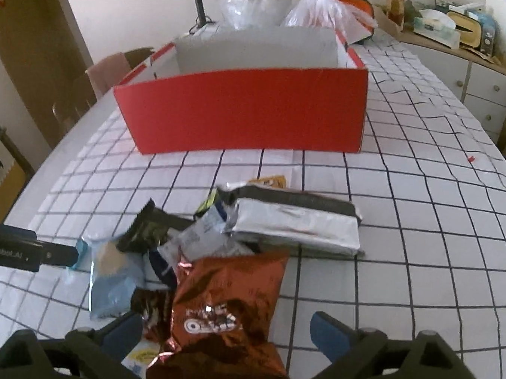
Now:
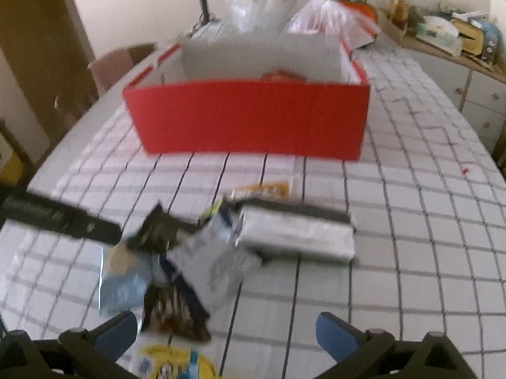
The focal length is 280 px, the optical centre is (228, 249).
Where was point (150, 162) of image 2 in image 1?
[144, 162]
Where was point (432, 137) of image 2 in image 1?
[435, 127]
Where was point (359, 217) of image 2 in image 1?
[364, 208]
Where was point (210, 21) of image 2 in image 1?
[206, 23]
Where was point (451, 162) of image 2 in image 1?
[455, 151]
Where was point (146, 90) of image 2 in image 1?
[136, 86]
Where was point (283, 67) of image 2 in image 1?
[279, 61]
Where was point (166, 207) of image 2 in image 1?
[159, 204]
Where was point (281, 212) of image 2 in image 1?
[279, 203]
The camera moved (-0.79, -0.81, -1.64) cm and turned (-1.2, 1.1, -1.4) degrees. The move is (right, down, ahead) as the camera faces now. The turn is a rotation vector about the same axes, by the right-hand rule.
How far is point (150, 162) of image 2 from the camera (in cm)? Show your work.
Match in image 1: (144, 162)
Lens distortion: too large to triangulate
Depth ≈ 35.3 cm
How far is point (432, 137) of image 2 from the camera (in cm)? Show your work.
Match in image 1: (435, 127)
Lens distortion: too large to triangulate
Depth ≈ 31.5 cm
